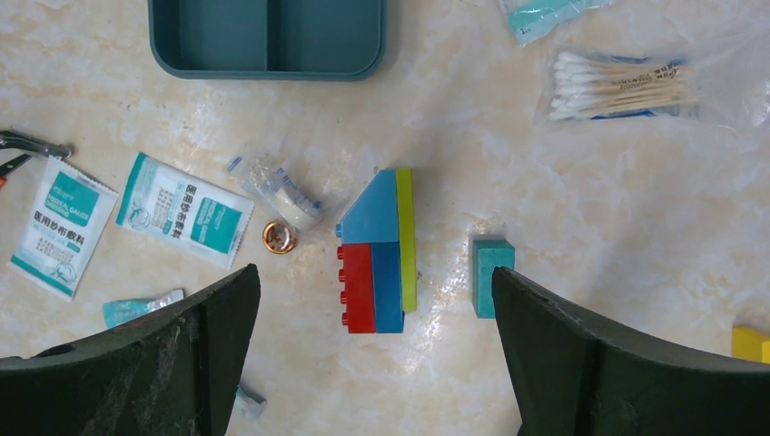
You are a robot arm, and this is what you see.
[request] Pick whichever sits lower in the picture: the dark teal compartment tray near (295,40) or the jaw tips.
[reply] the jaw tips
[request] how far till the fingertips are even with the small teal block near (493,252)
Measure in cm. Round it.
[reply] 7 centimetres
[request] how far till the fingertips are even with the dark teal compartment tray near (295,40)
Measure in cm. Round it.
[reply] 19 centimetres
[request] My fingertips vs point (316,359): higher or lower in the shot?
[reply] higher
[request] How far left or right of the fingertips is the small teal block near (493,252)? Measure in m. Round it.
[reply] 0.08 metres right
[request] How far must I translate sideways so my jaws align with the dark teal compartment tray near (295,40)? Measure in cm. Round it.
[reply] 6 centimetres left
